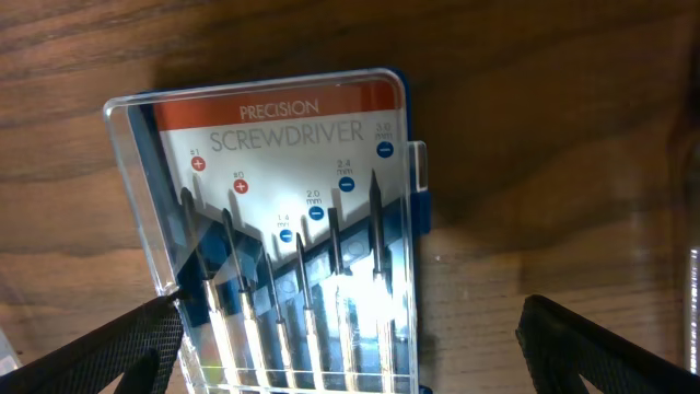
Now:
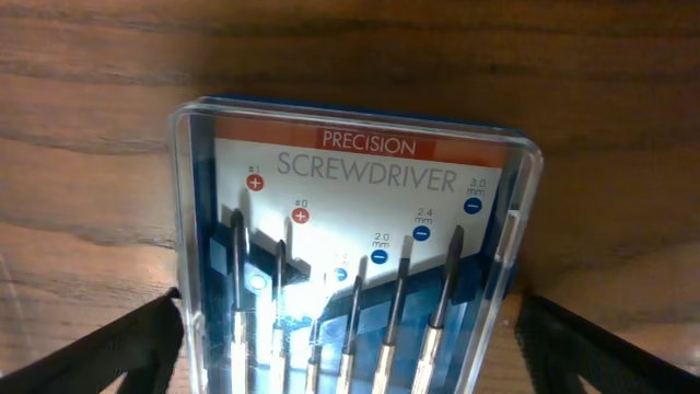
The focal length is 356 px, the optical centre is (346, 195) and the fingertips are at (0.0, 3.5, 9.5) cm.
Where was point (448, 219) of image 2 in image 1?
[366, 166]
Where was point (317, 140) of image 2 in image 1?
[236, 116]
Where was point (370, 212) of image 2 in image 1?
[297, 173]
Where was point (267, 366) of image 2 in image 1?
[243, 329]
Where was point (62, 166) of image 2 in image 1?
[38, 197]
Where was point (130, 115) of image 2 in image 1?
[79, 141]
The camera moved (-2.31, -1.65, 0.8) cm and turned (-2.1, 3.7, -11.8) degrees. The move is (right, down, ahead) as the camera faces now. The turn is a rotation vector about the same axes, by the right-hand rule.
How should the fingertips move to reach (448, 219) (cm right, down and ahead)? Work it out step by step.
In image 1: (366, 166)
Lens distortion: small
Corrected for the turn = (366, 166) rotated by (2.1, -3.7, 11.8) degrees = (350, 155)
Shift in x = 350 - 448 = -98 px
Pixels from centre = 350 - 346 = 4 px
Depth = (focal length × move right - pixels from centre × move ahead) / shift = (356 × (-2.31) - 4 × 0.8) / (-98) = (-822.36 - 3.2) / (-98) = -825.56 / (-98) = 8.4 cm
Right of the camera = (x - centre x) × depth / focal length = (448 - 346) × 8.4 / 356 = 2.4 cm
Down from the camera = (y - centre y) × depth / focal length = (219 - 195) × 8.4 / 356 = 0.6 cm
Offset = (right, down, depth) - fingertips = (2.4, 0.6, 8.4) - (0.0, 3.5, 9.5) = (2.4, -2.9, -1.1) cm
Would closing now pinch that exact spot? no
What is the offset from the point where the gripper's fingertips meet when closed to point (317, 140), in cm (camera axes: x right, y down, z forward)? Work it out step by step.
In image 1: (236, 116)
Lens distortion: small
Corrected for the turn = (236, 116) rotated by (2.1, -3.7, 11.8) degrees = (230, 76)
Shift in x = 230 - 317 = -87 px
Pixels from centre = 230 - 346 = -116 px
Depth = (focal length × move right - pixels from centre × move ahead) / shift = (356 × (-2.31) - (-116) × 0.8) / (-87) = (-822.36 - (-92.8)) / (-87) = -729.56 / (-87) = 8.4 cm
Right of the camera = (x - centre x) × depth / focal length = (317 - 346) × 8.4 / 356 = -0.7 cm
Down from the camera = (y - centre y) × depth / focal length = (140 - 195) × 8.4 / 356 = -1.3 cm
Offset = (right, down, depth) - fingertips = (-0.7, -1.3, 8.4) - (0.0, 3.5, 9.5) = (-0.7, -4.8, -1.1) cm
Would closing now pinch that exact spot? no
